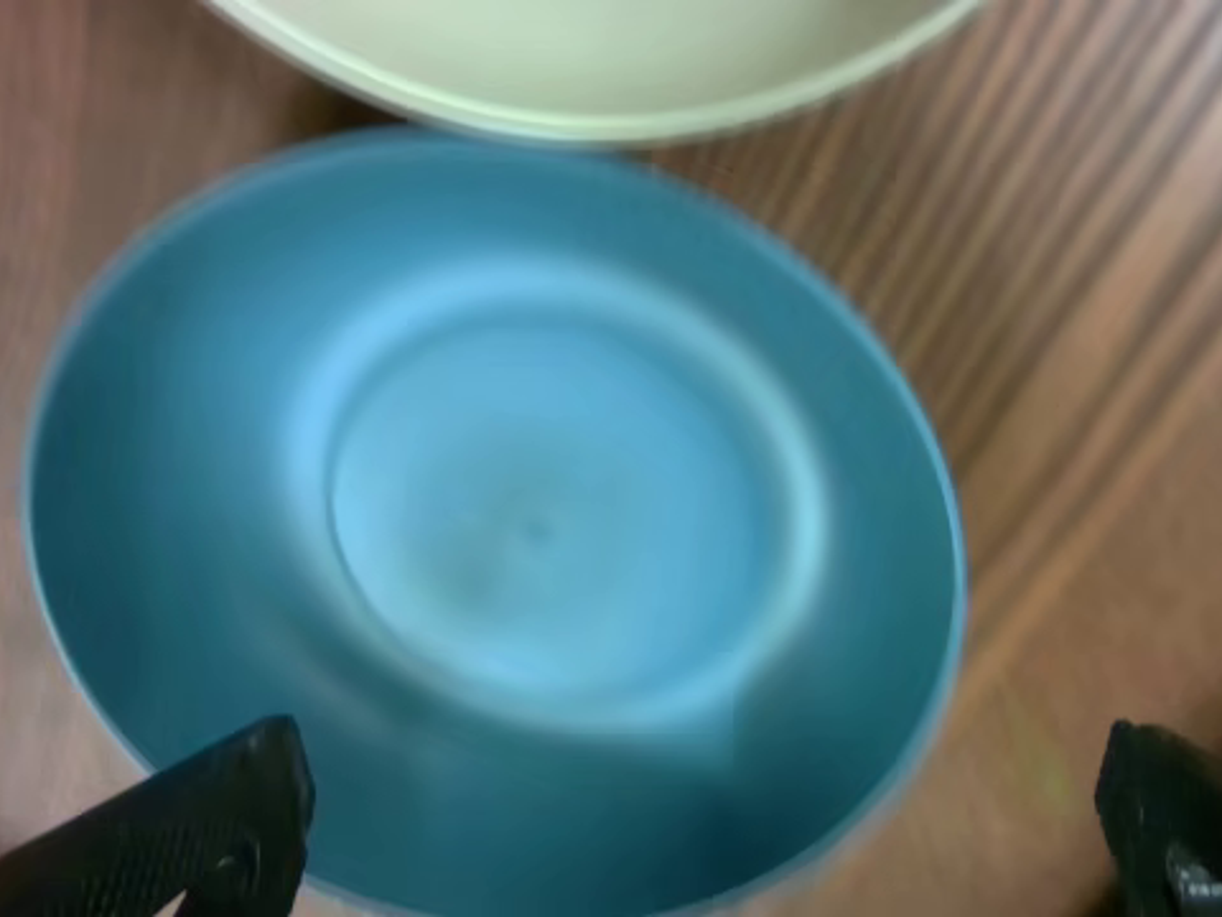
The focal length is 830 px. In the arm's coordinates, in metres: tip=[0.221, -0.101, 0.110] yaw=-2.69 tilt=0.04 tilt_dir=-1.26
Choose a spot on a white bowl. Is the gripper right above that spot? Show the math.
White bowl: pixel (584, 72)
Spot straight below the gripper: (726, 417)
Offset right in the picture ≈ -0.030 m
Offset up in the picture ≈ 0.077 m
Picture right, in the arm's axes = (cos(yaw), sin(yaw)) = (cos(-2.69), sin(-2.69)) = (-0.900, -0.436)
Picture up, in the arm's axes = (-sin(yaw), cos(yaw)) = (0.436, -0.900)
Move = offset right × picture right + offset up × picture up = -0.030 × (-0.900, -0.436) + 0.077 × (0.436, -0.900) = (0.061, -0.056) m
Target = tip + move = (0.221, -0.101) + (0.061, -0.056) = (0.282, -0.157) m
Length of the move = √(0.061² + (-0.056)²) = 0.083 m
Lined up (within 0.02 m)? 0.083 ≥ 0.02, so no
